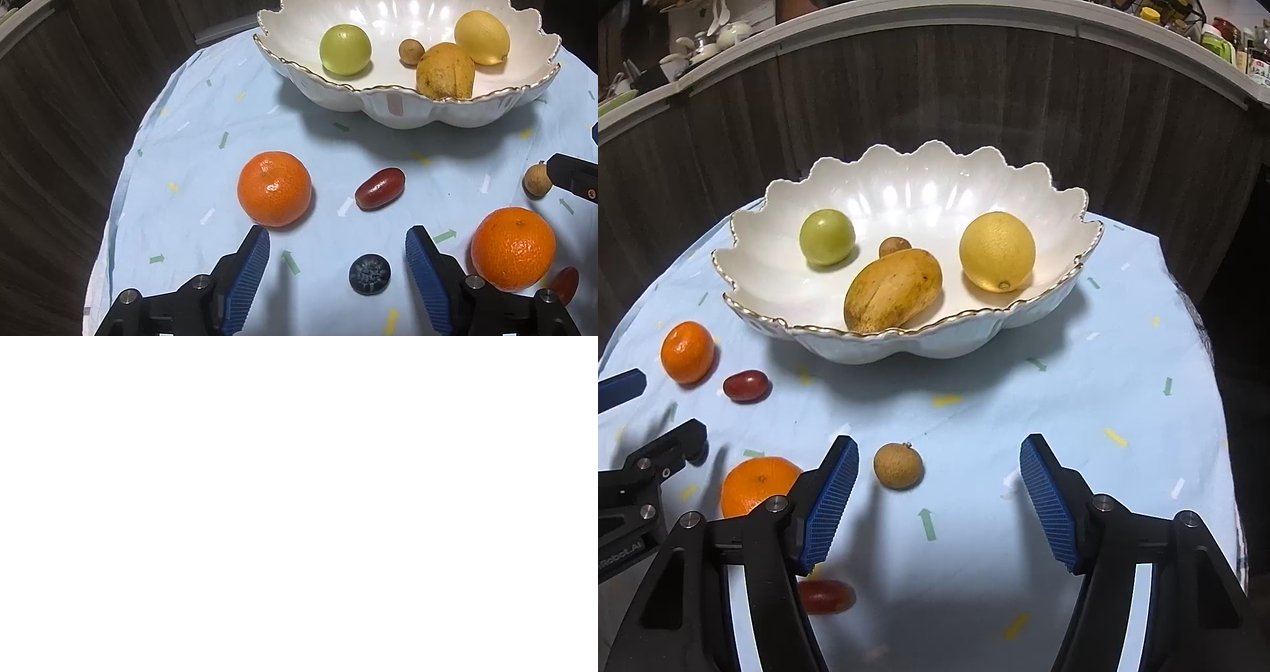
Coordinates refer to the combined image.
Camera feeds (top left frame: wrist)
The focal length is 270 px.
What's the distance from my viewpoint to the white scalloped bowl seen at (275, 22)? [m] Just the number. 0.232
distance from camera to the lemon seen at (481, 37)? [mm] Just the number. 201
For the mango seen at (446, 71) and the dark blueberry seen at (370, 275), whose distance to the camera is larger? mango
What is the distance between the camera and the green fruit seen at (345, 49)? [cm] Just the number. 21.3
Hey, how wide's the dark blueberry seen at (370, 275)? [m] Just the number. 0.021
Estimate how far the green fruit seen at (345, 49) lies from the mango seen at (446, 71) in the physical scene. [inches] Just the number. 3.4
